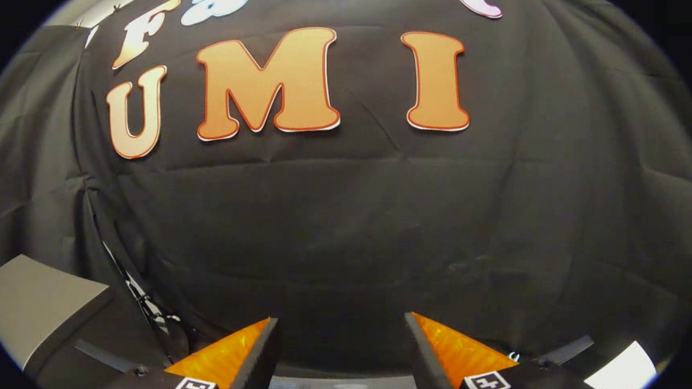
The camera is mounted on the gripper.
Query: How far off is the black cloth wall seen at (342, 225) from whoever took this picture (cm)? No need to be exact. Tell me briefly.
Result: The distance between the lens and the black cloth wall seen at (342, 225) is 65 cm.
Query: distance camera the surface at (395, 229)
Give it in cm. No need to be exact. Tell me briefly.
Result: The estimated depth of the surface at (395, 229) from the camera is 64 cm.
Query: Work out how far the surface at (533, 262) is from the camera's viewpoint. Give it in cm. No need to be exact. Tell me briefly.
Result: Measured from the camera, the surface at (533, 262) is 63 cm away.
